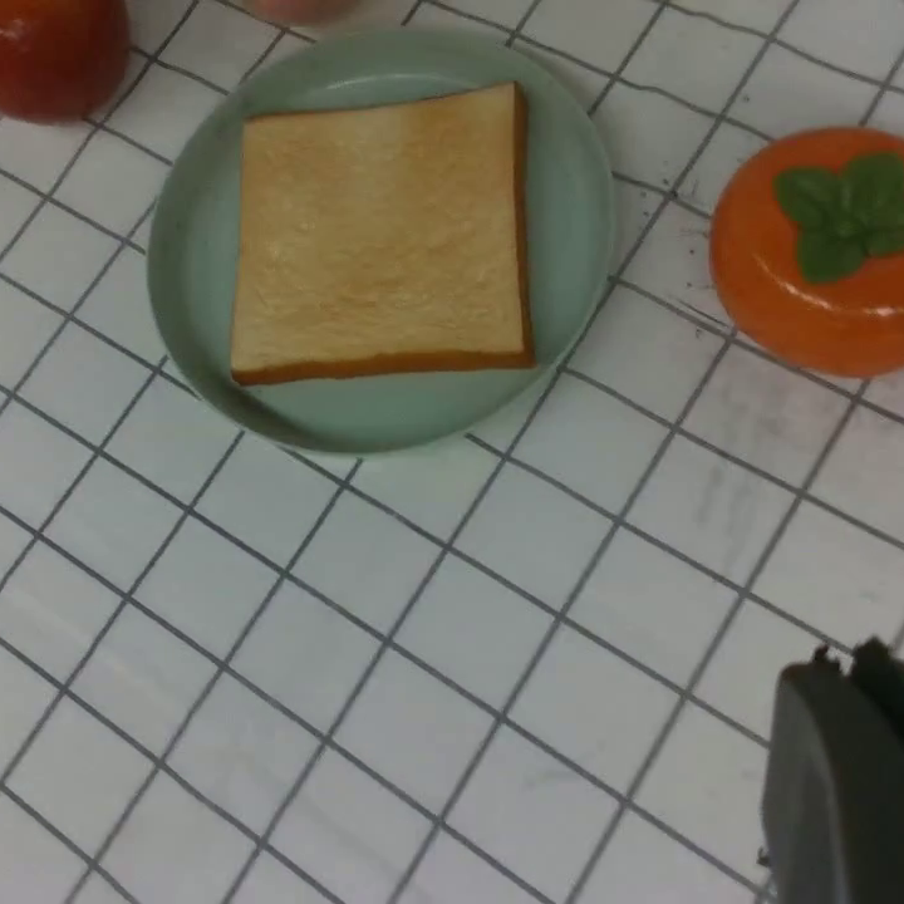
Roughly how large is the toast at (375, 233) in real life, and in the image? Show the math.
Physical size ≈ 11.3 cm
Opposite edges: (239, 242), (524, 224)
Apparent size = √((524 − 239)² + (242 − 224)²) = 286 px
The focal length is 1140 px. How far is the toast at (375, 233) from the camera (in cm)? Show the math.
Distance from the camera = focal length × physical size / apparent size = 1140 × 11.3 / 286 = 45.0 cm
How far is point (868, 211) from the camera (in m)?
0.361
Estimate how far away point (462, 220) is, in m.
0.433
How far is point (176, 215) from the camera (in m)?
0.472
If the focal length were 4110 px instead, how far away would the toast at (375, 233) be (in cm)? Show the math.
Distance from the camera = focal length × physical size / apparent size = 4110 × 11.3 / 286 = 162.4 cm
